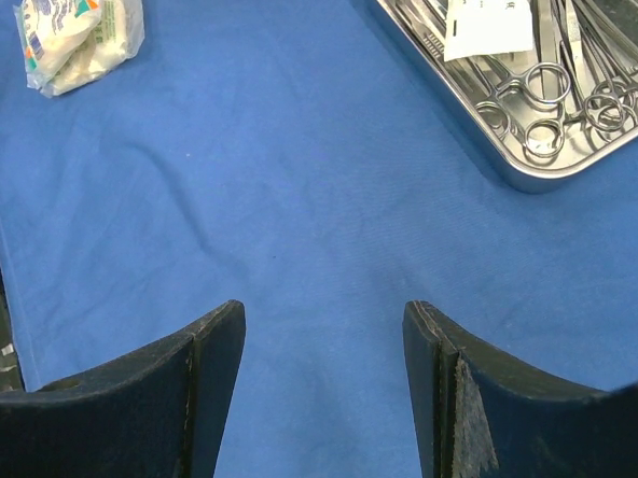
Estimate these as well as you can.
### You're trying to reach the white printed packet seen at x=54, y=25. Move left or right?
Left, that's it.

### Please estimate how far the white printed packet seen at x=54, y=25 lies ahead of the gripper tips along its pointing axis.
29.1 cm forward.

